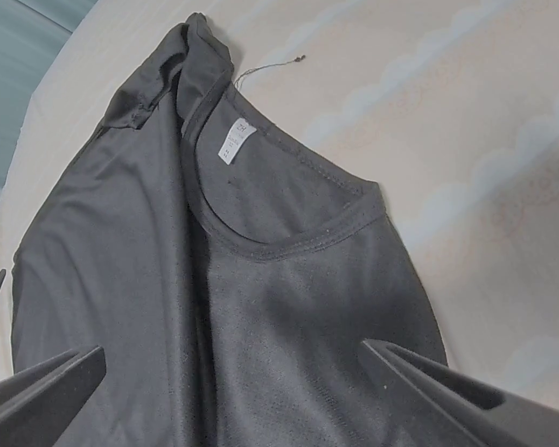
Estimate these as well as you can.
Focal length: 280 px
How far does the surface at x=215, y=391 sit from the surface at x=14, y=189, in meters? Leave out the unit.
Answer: 0.844
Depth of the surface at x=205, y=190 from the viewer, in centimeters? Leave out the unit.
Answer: 18.9
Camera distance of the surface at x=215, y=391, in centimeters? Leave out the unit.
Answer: 14.6
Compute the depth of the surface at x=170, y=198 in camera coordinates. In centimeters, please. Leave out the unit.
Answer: 18.4
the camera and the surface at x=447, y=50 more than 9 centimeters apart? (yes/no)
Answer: Yes.
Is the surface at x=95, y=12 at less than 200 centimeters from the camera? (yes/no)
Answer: Yes.
